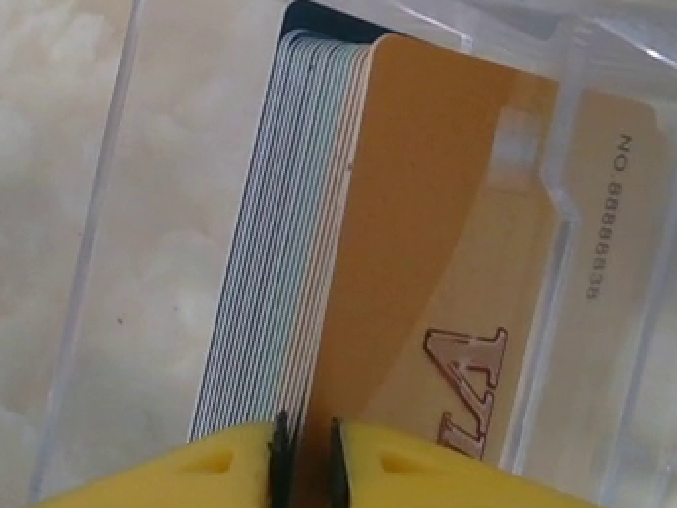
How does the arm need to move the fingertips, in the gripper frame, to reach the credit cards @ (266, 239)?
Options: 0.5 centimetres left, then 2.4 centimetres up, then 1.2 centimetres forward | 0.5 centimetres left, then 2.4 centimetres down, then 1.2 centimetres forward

0.5 centimetres left, then 2.4 centimetres up, then 1.2 centimetres forward

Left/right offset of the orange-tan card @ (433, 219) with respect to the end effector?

1.5 centimetres right

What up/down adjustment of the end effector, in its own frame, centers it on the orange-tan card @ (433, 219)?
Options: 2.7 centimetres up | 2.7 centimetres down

2.7 centimetres up

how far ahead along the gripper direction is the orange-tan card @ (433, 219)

1.2 centimetres

